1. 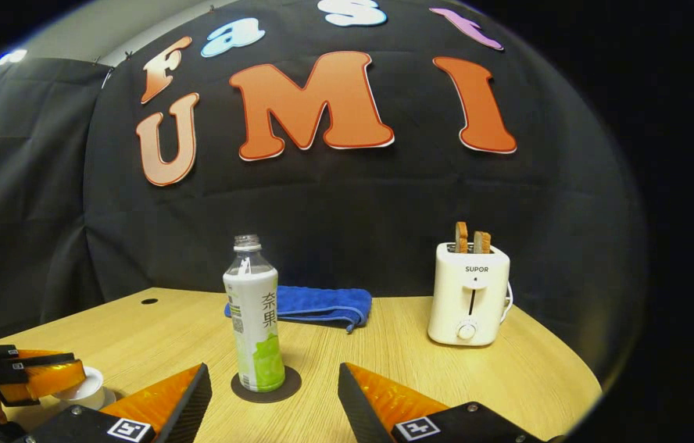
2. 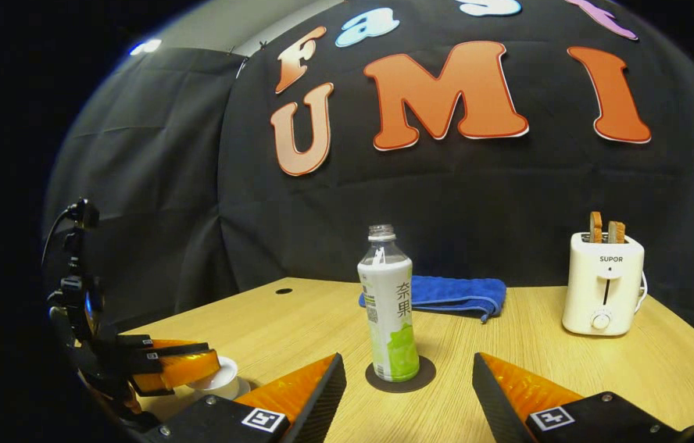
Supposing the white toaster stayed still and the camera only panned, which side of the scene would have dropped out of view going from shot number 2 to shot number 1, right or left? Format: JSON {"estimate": "left"}
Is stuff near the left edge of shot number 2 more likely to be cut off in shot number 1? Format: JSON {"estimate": "yes"}
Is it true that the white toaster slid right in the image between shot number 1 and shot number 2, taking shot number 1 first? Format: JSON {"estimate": "yes"}
